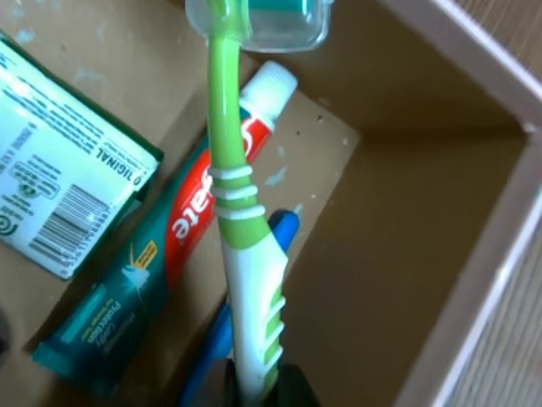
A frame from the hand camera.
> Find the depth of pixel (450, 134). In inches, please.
6.7 in.
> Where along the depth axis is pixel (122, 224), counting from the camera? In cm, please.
18.8 cm.
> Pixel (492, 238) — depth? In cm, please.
13.8 cm.
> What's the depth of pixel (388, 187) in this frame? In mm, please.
188 mm.
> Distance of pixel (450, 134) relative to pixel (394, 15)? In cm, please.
6.3 cm.
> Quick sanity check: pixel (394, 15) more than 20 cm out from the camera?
No.
